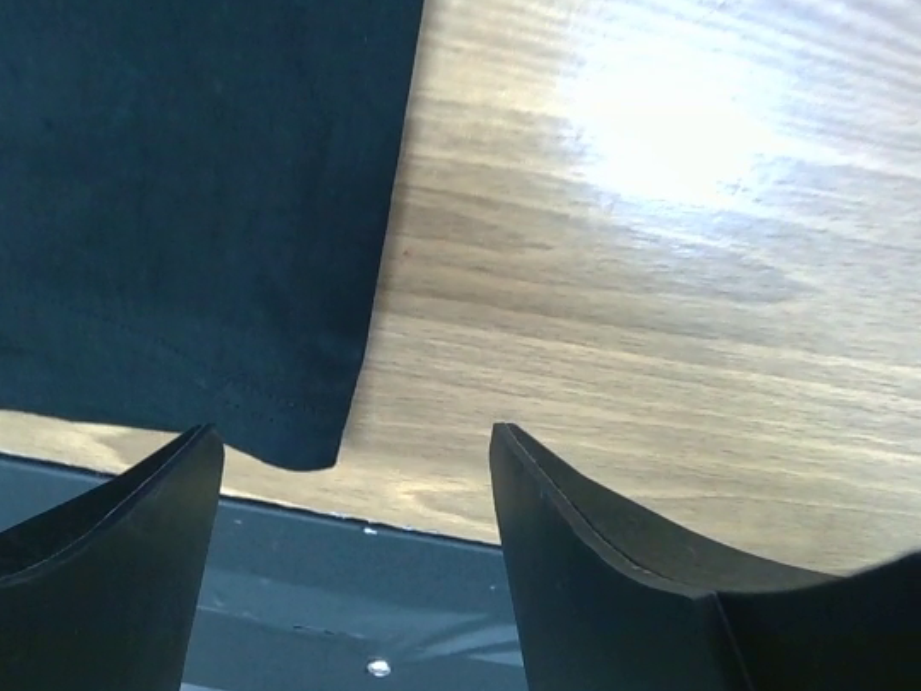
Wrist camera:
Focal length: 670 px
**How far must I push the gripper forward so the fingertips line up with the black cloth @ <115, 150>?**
Estimated 6.4 centimeters.

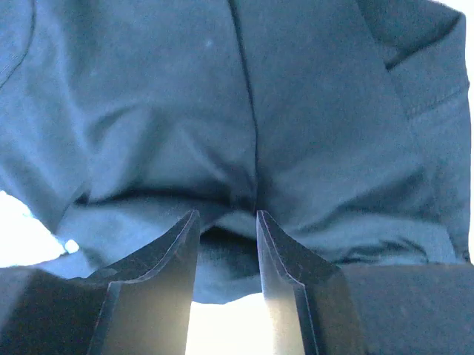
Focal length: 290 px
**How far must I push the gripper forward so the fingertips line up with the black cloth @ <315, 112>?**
Estimated 3.6 centimeters.

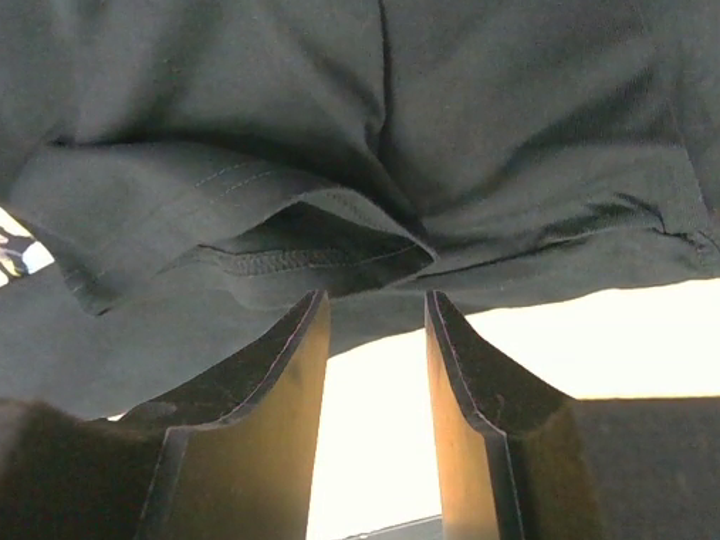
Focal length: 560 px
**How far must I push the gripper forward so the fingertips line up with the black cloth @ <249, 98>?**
Estimated 8.1 centimeters.

